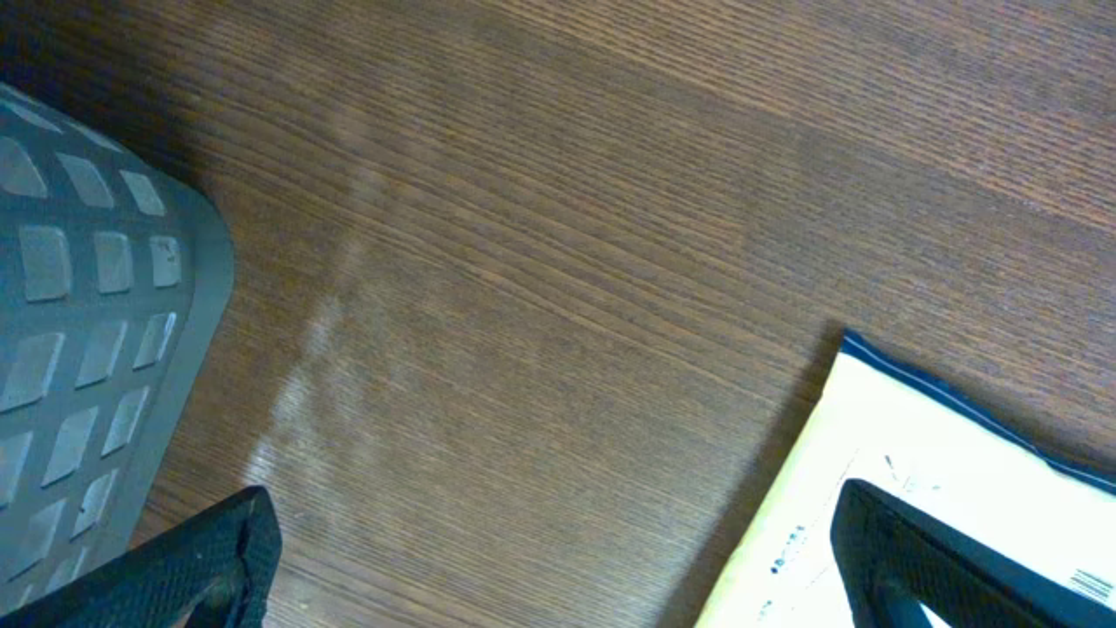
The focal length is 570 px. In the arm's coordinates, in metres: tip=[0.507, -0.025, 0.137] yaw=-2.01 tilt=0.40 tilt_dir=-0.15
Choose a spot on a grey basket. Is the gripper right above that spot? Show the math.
Grey basket: pixel (114, 236)
Spot straight below the gripper: (596, 370)
Offset right in the image ≈ -0.148 m
Offset up in the image ≈ 0.051 m
Image right, in the arm's axes = (cos(yaw), sin(yaw)) = (cos(-2.01), sin(-2.01)) = (-0.425, -0.905)
Image up, in the arm's axes = (-sin(yaw), cos(yaw)) = (0.905, -0.425)
Move = offset right * image right + offset up * image up = -0.148 * (-0.425, -0.905) + 0.051 * (0.905, -0.425) = (0.109, 0.112) m
New position = tip + move = (0.507, -0.025) + (0.109, 0.112) = (0.616, 0.087) m
Length of the move = sqrt(0.109^2 + 0.112^2) = 0.156 m
Lined up (within 0.02 m)? 0.156 >= 0.02, so no
